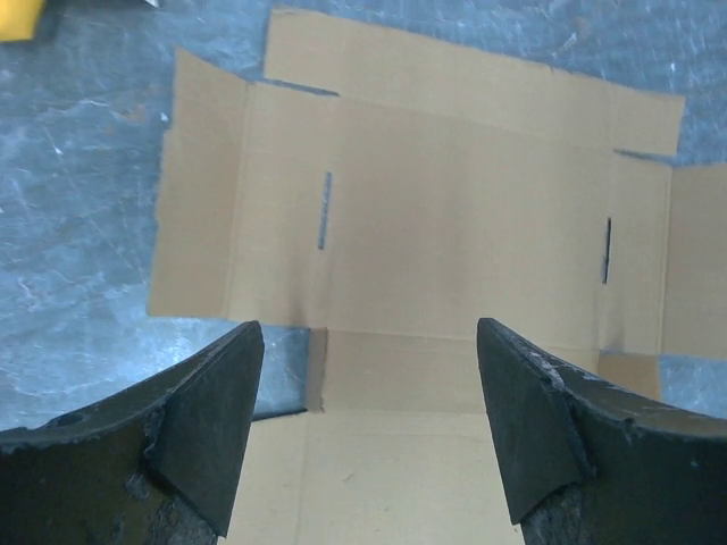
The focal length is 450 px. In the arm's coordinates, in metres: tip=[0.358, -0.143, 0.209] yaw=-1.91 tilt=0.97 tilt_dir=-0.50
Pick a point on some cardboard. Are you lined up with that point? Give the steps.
Cardboard: at (407, 204)
Spot straight below the gripper: (306, 316)
Offset right in the picture ~ 0.078 m
Offset up in the picture ~ 0.088 m
Picture right, in the arm's axes = (cos(yaw), sin(yaw)) = (cos(-1.91), sin(-1.91)) = (-0.333, -0.943)
Picture up, in the arm's axes = (-sin(yaw), cos(yaw)) = (0.943, -0.333)
Move = offset right * picture right + offset up * picture up = 0.078 * (-0.333, -0.943) + 0.088 * (0.943, -0.333) = (0.057, -0.103) m
Target = tip + move = (0.358, -0.143) + (0.057, -0.103) = (0.415, -0.246) m
Distance to move = sqrt(0.057**2 + (-0.103)**2) = 0.118 m
Lined up (within 0.02 m)? 0.118 >= 0.02, so no
